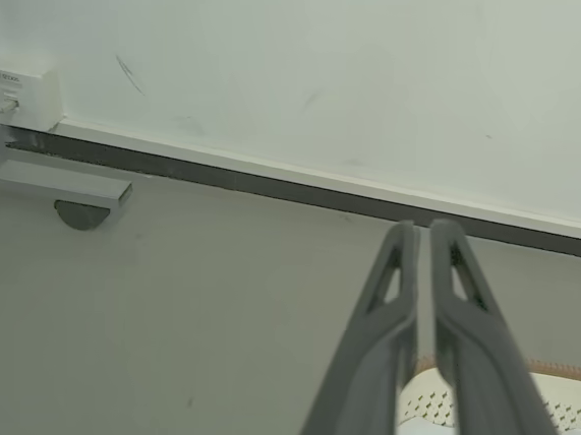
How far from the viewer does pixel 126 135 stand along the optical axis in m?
0.848

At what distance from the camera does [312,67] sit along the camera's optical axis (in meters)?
0.713

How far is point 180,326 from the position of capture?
66.6 centimetres

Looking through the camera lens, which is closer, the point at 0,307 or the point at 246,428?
the point at 246,428

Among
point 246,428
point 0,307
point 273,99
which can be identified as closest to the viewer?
point 246,428

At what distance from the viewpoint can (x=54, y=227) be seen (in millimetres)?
783

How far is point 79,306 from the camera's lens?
0.682m

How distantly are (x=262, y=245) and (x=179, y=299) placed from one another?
145 mm

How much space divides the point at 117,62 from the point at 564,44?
2.080 ft

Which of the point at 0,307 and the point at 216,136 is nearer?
the point at 0,307

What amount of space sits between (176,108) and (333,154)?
0.802 ft

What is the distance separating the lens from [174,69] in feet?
2.507

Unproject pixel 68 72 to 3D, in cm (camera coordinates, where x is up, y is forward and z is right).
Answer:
(21.4, 80.5, -31.6)

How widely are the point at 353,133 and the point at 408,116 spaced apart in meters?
0.090

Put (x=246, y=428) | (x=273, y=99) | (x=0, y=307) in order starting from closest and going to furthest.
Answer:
(x=246, y=428) < (x=0, y=307) < (x=273, y=99)

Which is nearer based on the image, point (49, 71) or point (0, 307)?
point (0, 307)

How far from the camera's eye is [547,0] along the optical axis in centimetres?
57.7

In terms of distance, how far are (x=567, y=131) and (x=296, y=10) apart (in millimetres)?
434

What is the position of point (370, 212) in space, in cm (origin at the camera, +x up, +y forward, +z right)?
(0.8, 84.5, 13.8)

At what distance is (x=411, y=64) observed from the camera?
2.218 feet

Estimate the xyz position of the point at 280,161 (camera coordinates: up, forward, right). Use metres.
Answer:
(0.092, 0.826, -0.012)

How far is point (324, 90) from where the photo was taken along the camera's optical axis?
731 mm

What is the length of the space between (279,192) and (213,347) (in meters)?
0.300
